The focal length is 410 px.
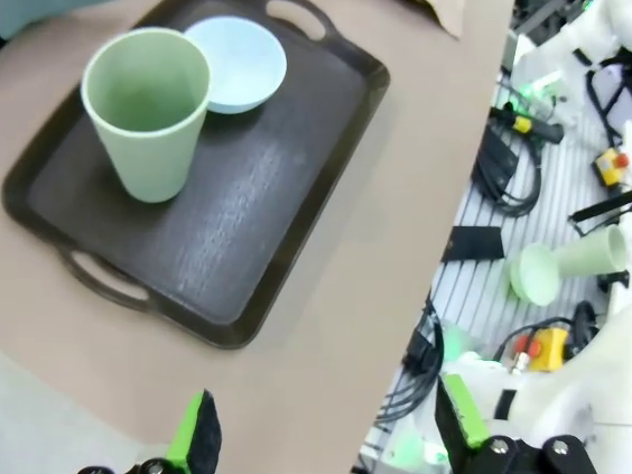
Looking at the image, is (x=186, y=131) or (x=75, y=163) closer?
(x=186, y=131)

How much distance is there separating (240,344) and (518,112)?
0.734m

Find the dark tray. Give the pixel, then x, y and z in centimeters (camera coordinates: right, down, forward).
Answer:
(247,211), at (-6.9, -2.6, 40.2)

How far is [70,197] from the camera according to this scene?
0.344m

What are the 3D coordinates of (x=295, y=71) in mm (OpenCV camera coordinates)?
(-24, -199, 461)

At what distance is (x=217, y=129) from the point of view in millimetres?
411

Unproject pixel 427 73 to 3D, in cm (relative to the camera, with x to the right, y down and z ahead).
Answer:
(16.2, -23.7, 54.4)

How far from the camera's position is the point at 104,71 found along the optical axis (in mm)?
240

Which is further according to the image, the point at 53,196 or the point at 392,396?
the point at 392,396

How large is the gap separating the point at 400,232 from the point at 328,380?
0.607 ft

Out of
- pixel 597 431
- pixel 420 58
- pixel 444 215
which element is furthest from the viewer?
pixel 420 58

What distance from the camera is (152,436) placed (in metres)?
0.323

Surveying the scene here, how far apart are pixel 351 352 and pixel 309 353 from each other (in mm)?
46

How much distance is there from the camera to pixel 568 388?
1.137 ft

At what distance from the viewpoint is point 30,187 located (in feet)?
1.085

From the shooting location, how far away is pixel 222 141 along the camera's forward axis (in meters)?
0.410

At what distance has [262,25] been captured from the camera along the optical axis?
0.463 meters

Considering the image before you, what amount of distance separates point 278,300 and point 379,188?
0.580 feet
